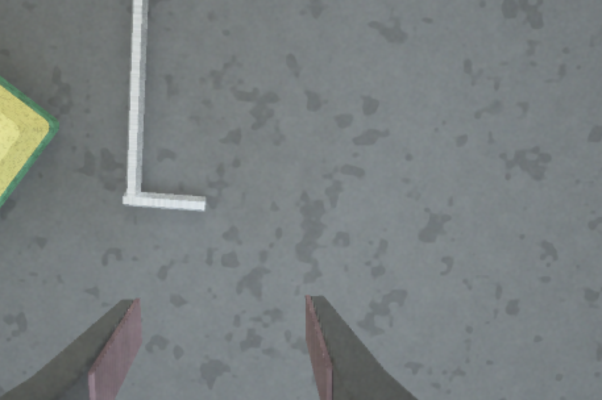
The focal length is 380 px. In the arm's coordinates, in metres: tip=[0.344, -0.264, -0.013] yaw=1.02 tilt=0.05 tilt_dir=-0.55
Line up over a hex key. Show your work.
Hex key: pixel (137, 116)
Where the gripper would land: (229, 273)
Gap right in the image ≈ -0.029 m
Gap up in the image ≈ 0.061 m
Image right, in the arm's axes = (cos(yaw), sin(yaw)) = (cos(1.02), sin(1.02)) = (0.523, 0.852)
Image up, in the arm's axes = (-sin(yaw), cos(yaw)) = (-0.852, 0.523)
Move = gap right × image right + gap up × image up = -0.029 × (0.523, 0.852) + 0.061 × (-0.852, 0.523) = (-0.067, 0.007) m
Target = tip + move = (0.344, -0.264) + (-0.067, 0.007) = (0.277, -0.257) m
Distance to move = √((-0.067)² + 0.007²) = 0.067 m
Already lined up (within 0.02 m)? 0.067 ≥ 0.02, so no
